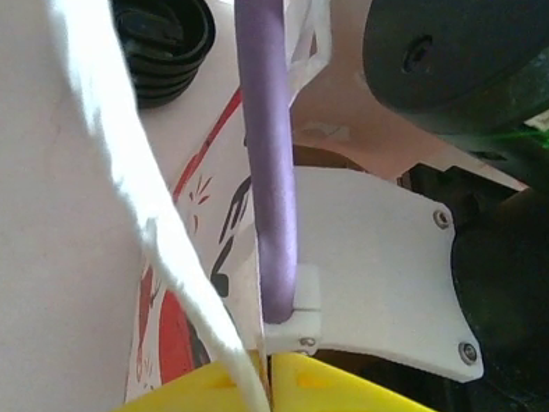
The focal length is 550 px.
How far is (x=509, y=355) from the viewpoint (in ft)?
0.477

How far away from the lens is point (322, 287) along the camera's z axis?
0.416 feet

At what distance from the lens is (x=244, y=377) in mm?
74

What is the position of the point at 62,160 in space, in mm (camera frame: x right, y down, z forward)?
(-137, -29, 349)

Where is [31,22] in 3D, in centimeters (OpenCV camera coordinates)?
(-17.2, -12.9, 37.4)

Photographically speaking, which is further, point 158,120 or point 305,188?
point 158,120

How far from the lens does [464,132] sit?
77 millimetres

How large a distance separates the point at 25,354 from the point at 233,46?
10.82 inches

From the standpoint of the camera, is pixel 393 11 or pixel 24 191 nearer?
pixel 393 11

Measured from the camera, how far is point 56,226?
334 millimetres

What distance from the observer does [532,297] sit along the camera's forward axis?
13.8cm

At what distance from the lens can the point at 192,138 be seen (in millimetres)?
396

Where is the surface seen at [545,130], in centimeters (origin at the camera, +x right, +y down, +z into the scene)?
(3.5, -1.0, 7.2)

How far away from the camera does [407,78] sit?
8.4 centimetres

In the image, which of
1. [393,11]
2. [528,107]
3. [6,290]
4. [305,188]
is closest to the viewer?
[528,107]

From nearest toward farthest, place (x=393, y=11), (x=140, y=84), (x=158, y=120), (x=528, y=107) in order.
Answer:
(x=528, y=107), (x=393, y=11), (x=140, y=84), (x=158, y=120)

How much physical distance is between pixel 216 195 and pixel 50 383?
21.5 cm

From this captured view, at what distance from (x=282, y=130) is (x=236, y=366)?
0.126ft

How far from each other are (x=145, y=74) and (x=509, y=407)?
10.66 inches

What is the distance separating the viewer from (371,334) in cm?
12.8

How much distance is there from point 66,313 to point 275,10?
0.924 feet

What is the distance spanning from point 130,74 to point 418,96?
286 millimetres

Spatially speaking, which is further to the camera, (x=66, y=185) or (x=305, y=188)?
(x=66, y=185)
